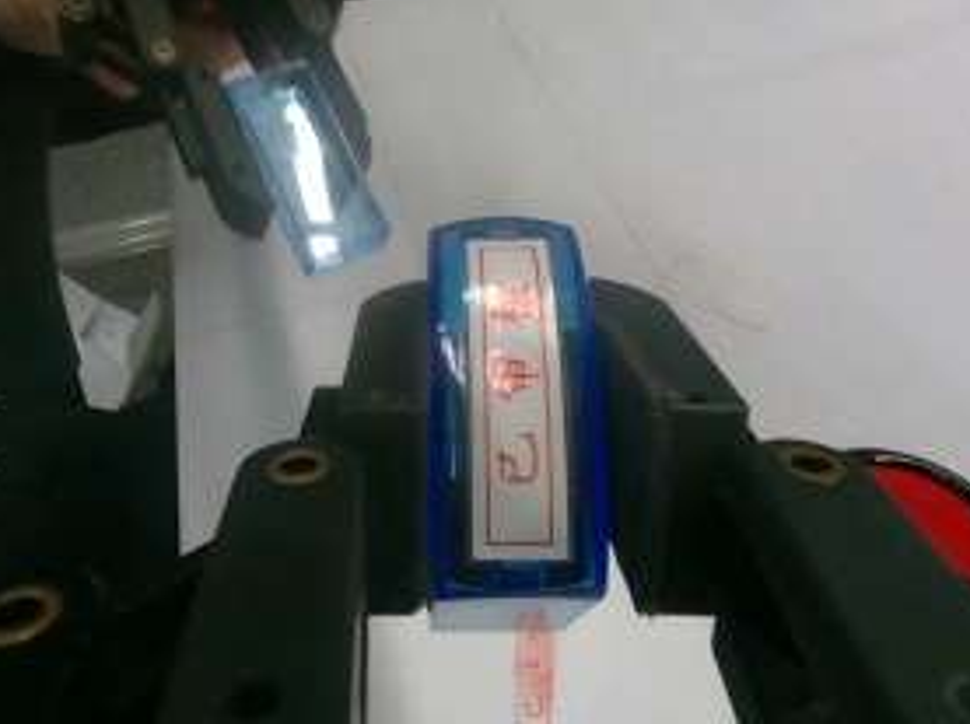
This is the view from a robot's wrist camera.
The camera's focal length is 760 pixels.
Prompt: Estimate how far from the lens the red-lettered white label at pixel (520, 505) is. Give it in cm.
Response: Somewhere near 9 centimetres.

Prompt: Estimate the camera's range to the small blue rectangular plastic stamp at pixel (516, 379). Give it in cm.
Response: Roughly 9 centimetres.

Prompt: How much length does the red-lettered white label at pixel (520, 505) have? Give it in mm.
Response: I'd put the red-lettered white label at pixel (520, 505) at 38 millimetres.

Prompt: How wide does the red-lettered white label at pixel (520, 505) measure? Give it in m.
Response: I'd estimate 0.01 metres.

